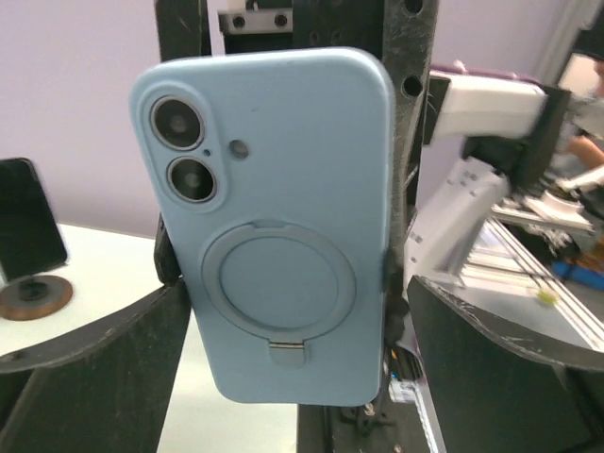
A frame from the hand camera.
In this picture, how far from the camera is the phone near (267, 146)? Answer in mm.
109
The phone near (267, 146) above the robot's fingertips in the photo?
yes
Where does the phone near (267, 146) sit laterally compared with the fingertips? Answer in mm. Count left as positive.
9
